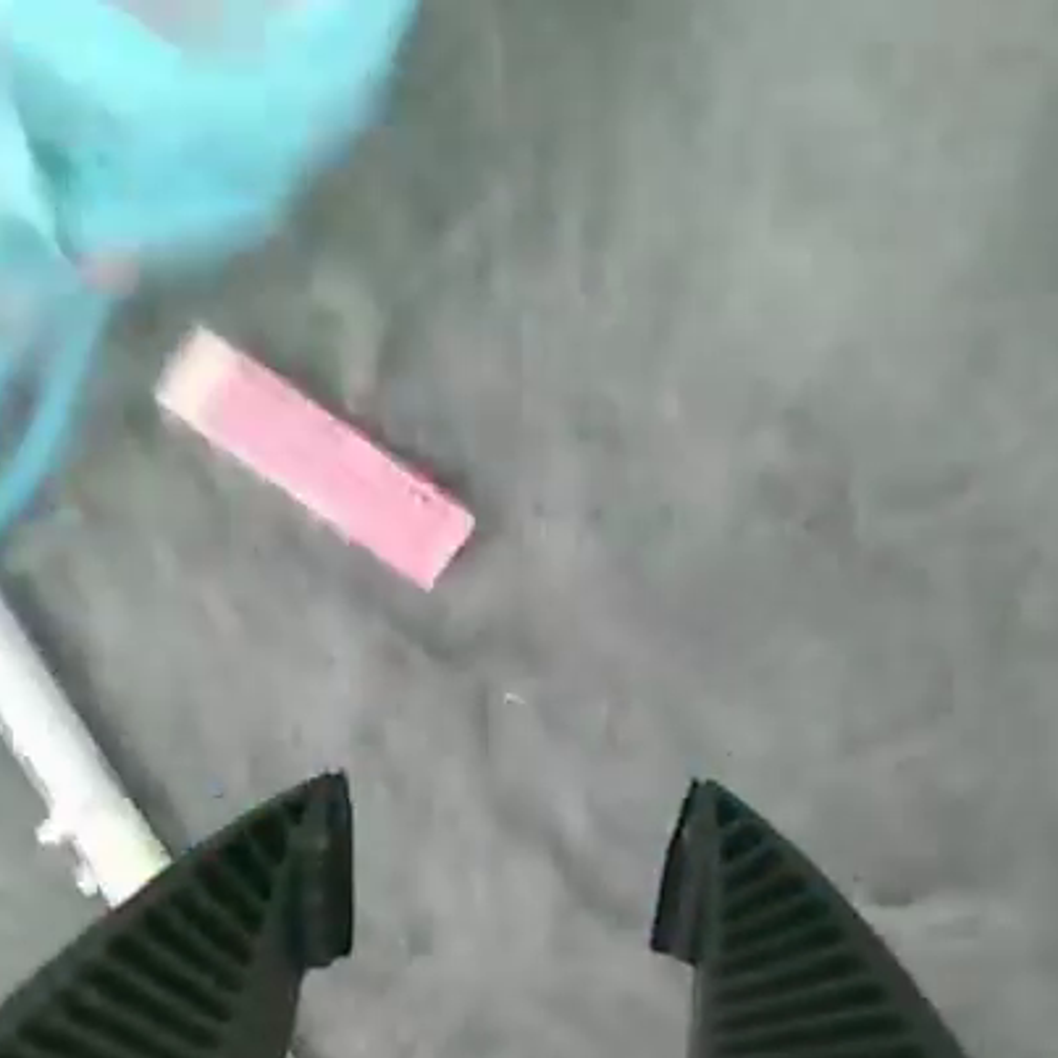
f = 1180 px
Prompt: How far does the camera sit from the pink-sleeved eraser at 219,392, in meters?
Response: ~0.210 m

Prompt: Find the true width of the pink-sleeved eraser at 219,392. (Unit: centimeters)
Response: ~1.6 cm

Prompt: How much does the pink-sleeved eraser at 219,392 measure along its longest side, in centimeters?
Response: ~6.0 cm

